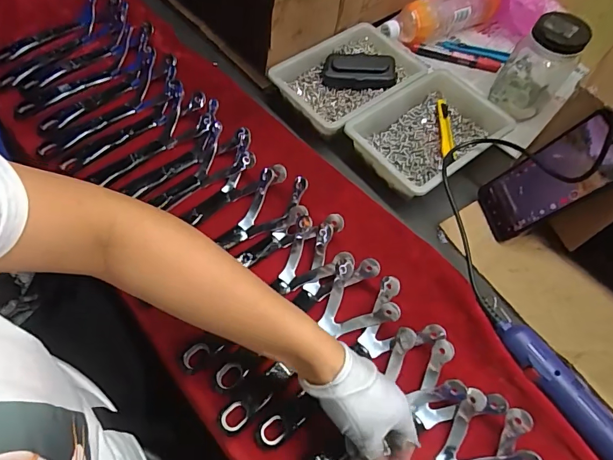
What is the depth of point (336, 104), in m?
0.62
